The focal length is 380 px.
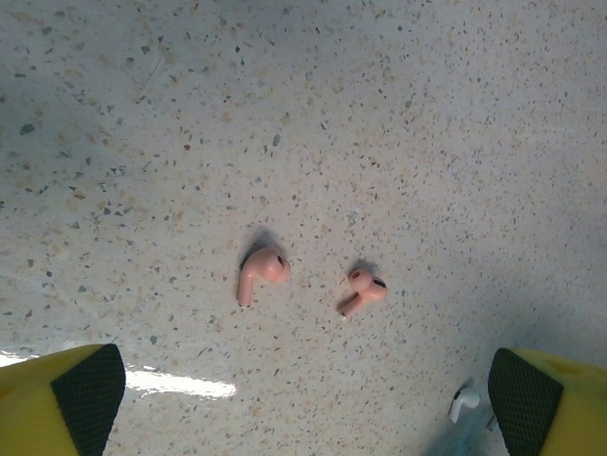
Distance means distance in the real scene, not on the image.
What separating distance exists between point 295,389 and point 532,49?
27.4 centimetres

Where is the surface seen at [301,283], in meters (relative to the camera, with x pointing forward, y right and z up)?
(0.204, -0.001, -0.030)

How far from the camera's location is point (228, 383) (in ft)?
0.642

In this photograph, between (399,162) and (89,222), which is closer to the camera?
(89,222)

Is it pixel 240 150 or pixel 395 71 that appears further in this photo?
pixel 395 71

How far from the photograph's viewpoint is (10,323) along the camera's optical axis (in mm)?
138

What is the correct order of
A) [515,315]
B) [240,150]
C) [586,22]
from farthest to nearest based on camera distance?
[515,315]
[586,22]
[240,150]

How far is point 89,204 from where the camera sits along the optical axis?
142 mm

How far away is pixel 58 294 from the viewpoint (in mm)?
144

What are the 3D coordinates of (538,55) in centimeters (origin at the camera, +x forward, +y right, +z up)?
(26.5, 16.5, 12.1)

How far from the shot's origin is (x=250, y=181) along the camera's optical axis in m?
0.174

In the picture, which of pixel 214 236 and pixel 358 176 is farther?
pixel 358 176

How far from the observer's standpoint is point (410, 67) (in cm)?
20.7

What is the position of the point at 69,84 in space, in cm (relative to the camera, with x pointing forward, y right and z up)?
(12.9, -8.1, 5.0)

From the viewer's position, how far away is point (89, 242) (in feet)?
0.476

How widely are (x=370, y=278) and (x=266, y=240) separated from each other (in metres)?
0.068

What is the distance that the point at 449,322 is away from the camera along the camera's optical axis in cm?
28.8

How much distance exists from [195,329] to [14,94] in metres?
0.116

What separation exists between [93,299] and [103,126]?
6.8 centimetres

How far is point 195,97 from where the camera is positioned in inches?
6.00

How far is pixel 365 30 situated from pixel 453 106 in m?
0.080

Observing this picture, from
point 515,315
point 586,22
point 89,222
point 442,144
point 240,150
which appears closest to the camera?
point 89,222

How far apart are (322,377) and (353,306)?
0.159 feet
